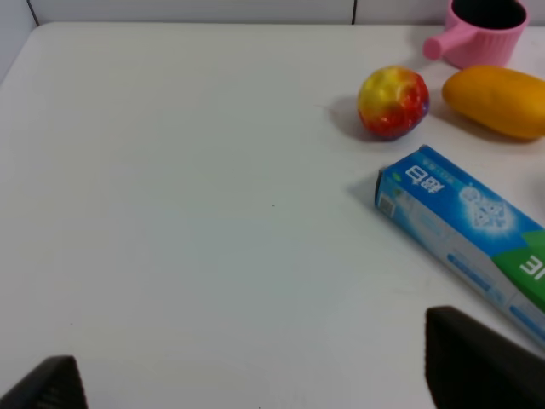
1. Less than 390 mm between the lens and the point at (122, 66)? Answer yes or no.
No.
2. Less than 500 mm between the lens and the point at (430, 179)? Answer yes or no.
Yes.
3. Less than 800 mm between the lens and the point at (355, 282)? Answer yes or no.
Yes.
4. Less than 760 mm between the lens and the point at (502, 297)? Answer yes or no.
Yes.
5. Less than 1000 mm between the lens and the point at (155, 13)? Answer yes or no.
Yes.
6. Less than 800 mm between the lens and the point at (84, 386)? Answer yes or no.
Yes.
